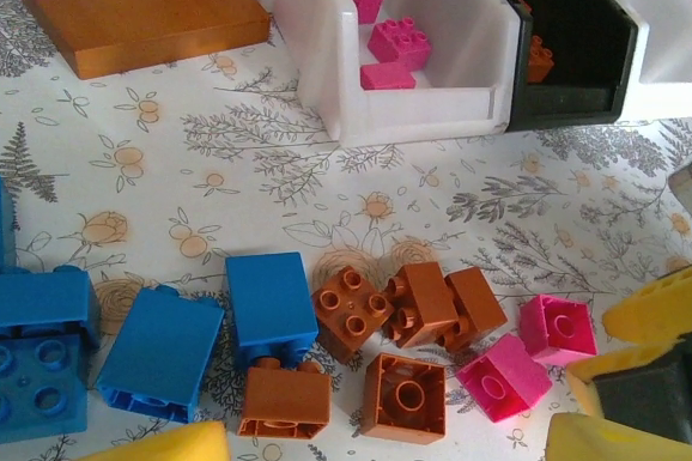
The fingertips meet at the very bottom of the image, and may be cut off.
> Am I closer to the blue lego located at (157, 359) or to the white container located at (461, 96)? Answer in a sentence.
Comparing distances from the fingertips to the blue lego located at (157, 359) and to the white container located at (461, 96), the shorter one belongs to the blue lego.
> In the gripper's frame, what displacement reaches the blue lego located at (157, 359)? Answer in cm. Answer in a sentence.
The fingertips will meet the blue lego located at (157, 359) after a gripper-frame move of 8.0 cm to the left, 2.7 cm down and 6.3 cm forward.
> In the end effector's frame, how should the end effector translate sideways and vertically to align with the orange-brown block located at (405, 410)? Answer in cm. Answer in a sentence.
The in-plane displacement from the gripper axis to the orange-brown block located at (405, 410) amounts to 0.9 cm to the right and 6.6 cm down.
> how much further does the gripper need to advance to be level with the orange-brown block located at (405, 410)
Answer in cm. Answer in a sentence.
The gripper's remaining advance to be level with the orange-brown block located at (405, 410) is 8.1 cm.
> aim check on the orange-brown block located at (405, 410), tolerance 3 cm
no
